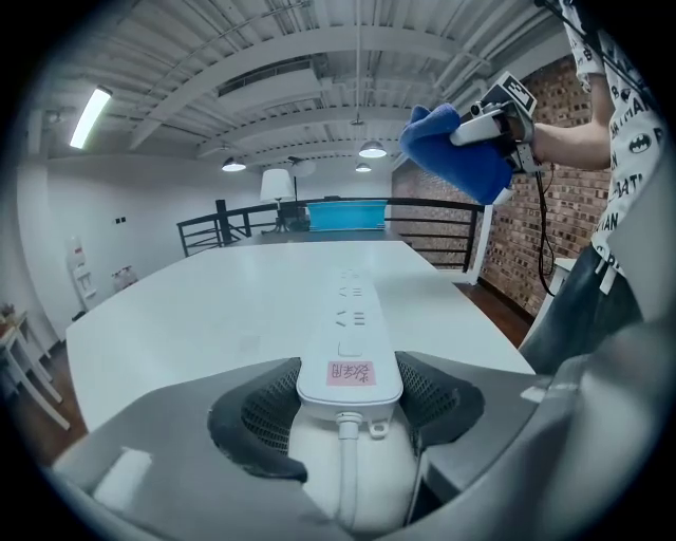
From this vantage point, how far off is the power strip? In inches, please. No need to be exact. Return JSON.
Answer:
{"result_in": 4}
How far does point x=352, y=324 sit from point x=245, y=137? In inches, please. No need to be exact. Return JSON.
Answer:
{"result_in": 179}
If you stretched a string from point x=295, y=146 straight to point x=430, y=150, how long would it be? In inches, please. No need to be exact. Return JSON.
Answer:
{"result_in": 213}
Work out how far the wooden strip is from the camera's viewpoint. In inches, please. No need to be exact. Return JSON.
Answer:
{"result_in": null}
